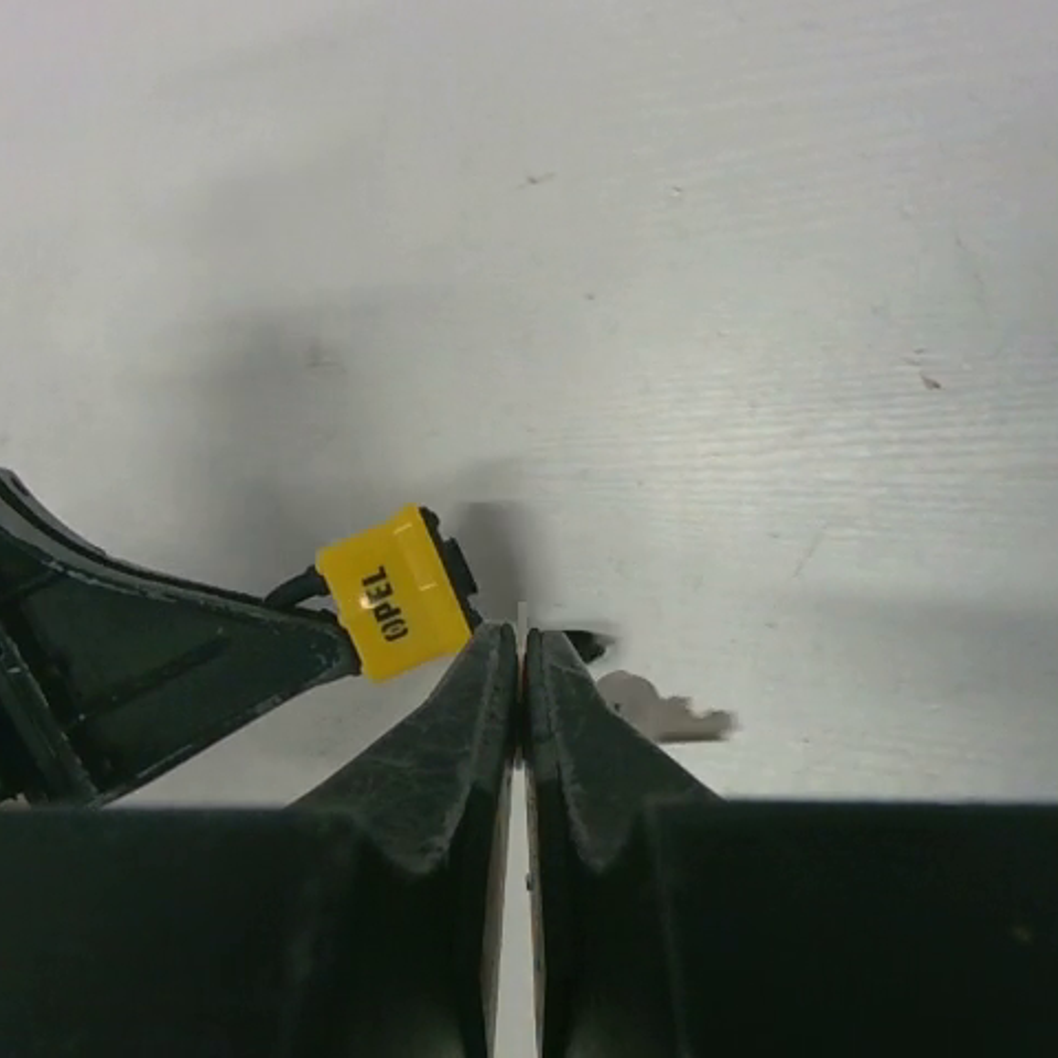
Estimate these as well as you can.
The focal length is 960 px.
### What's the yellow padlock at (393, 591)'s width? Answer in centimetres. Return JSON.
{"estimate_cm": 3.5}

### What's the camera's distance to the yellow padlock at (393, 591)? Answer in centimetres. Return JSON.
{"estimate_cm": 27.8}

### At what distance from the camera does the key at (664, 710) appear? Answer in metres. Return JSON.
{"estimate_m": 0.291}

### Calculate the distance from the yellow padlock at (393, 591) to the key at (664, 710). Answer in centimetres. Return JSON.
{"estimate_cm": 8.9}

